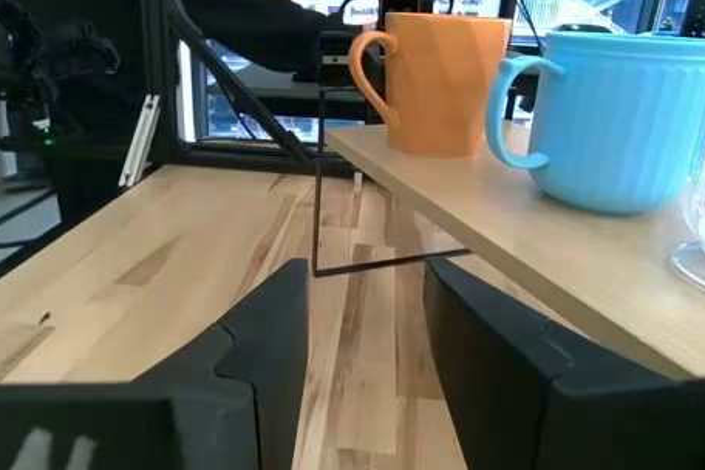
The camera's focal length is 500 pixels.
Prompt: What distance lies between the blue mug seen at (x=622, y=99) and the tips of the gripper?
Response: 0.200 m

